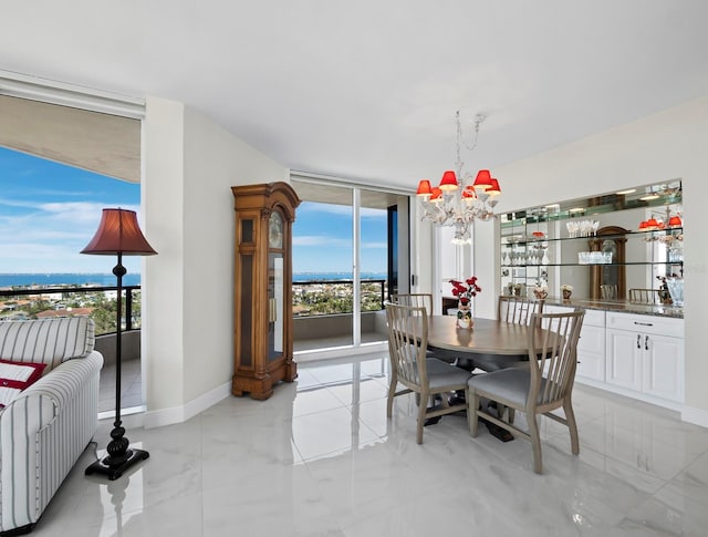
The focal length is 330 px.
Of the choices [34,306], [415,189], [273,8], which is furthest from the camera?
[415,189]

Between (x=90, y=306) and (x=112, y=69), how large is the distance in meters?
2.82

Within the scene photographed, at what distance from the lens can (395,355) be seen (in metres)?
2.64

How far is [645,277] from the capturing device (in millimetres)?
3525

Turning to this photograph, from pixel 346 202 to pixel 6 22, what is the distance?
3.72 meters

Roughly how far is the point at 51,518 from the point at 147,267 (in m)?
1.60

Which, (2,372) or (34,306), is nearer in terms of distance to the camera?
(2,372)

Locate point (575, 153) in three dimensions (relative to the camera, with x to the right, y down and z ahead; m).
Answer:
(2.44, -1.27, 3.65)

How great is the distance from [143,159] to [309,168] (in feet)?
6.96

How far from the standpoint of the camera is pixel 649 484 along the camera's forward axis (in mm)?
1886

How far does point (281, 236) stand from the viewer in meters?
3.59

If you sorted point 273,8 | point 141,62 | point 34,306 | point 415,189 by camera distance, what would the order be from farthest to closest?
1. point 415,189
2. point 34,306
3. point 141,62
4. point 273,8

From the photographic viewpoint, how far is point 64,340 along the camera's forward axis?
2.16 m

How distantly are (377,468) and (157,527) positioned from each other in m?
1.19

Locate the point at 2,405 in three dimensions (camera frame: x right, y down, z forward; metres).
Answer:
(-1.87, 0.73, 1.77)

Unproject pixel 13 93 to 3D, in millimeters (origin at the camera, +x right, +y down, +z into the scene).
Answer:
(-2448, -1258, 2387)

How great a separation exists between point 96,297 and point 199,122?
257 cm

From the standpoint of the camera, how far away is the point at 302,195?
5086mm

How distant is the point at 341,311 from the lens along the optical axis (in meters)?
5.54

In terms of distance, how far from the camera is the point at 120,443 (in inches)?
82.0

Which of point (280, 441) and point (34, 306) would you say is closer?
point (280, 441)

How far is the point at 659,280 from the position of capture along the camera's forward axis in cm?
339

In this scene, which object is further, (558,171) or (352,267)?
(352,267)
